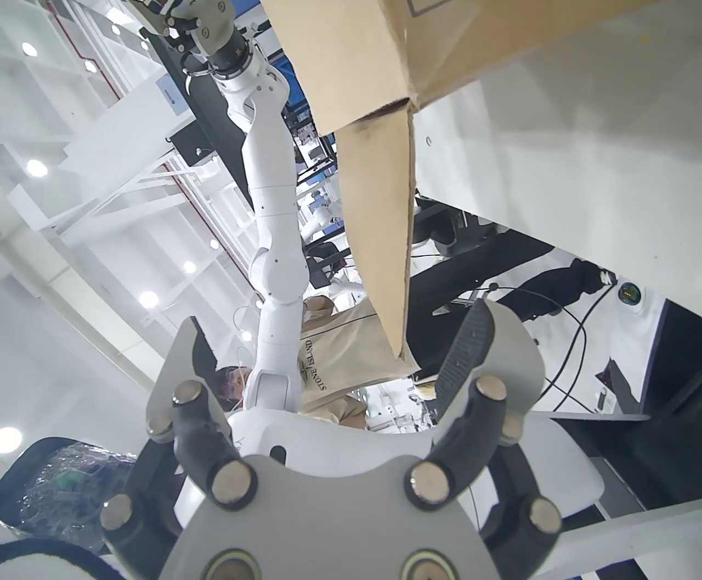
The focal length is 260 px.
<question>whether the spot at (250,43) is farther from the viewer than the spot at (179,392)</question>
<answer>Yes.</answer>
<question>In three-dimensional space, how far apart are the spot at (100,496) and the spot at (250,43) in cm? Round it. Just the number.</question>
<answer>66</answer>
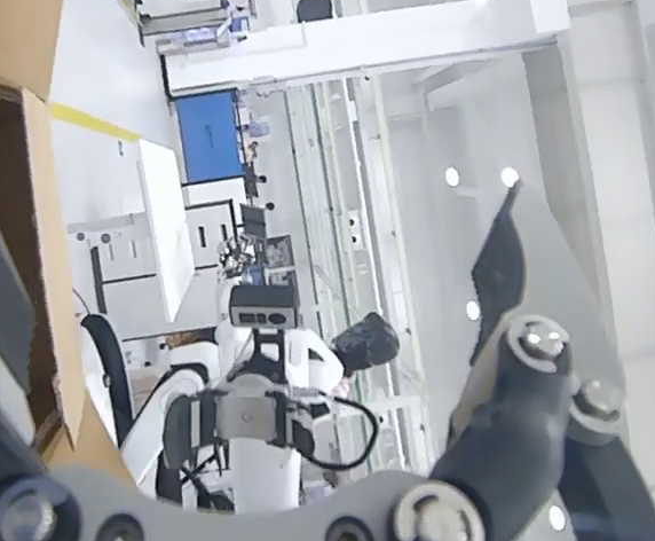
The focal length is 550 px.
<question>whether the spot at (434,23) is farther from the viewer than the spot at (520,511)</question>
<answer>Yes.</answer>
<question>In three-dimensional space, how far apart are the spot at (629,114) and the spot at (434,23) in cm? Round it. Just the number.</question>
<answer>175</answer>
